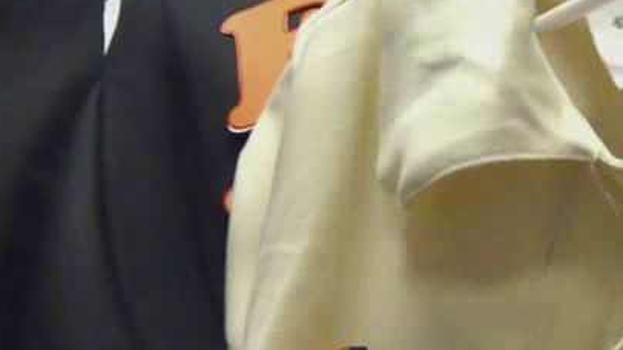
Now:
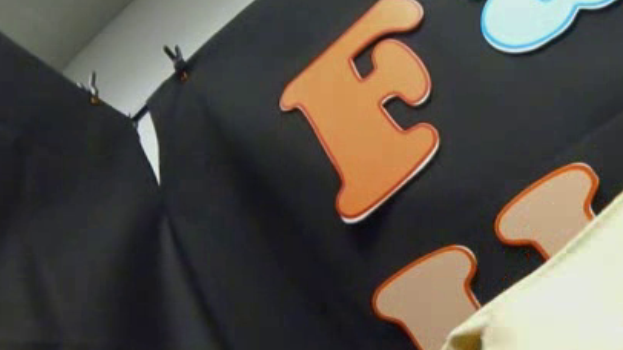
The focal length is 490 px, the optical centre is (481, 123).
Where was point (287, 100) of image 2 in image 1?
[228, 25]
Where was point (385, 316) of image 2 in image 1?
[226, 208]
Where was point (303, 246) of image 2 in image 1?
[191, 138]
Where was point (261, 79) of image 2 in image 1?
[217, 1]
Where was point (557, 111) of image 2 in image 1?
hidden
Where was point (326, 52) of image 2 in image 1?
[272, 0]
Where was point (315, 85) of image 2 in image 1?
[252, 21]
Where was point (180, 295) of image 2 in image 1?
[85, 146]
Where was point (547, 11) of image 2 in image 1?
hidden
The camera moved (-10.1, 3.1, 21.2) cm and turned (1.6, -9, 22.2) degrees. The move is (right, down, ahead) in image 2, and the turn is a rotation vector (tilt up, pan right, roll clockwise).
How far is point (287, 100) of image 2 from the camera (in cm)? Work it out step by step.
Match in image 1: (228, 25)
Lens distortion: too large to triangulate
Depth ≈ 78.5 cm
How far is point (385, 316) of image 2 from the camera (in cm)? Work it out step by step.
Match in image 1: (226, 208)
Lens distortion: too large to triangulate
Depth ≈ 56.8 cm
